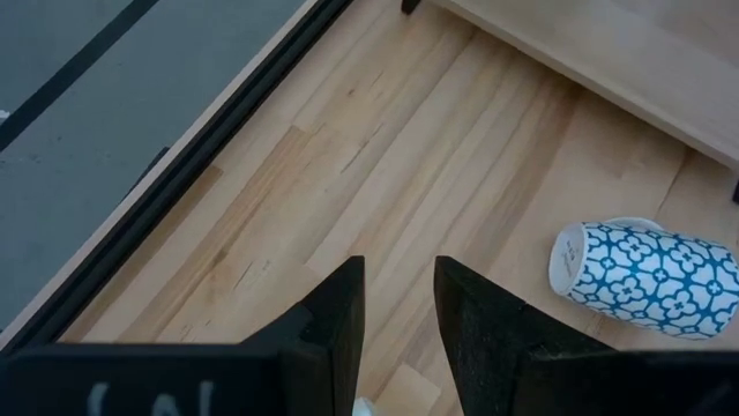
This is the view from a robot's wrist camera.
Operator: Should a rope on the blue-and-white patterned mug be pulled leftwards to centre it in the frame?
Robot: Yes
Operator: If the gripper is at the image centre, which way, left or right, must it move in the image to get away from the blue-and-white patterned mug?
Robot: Left
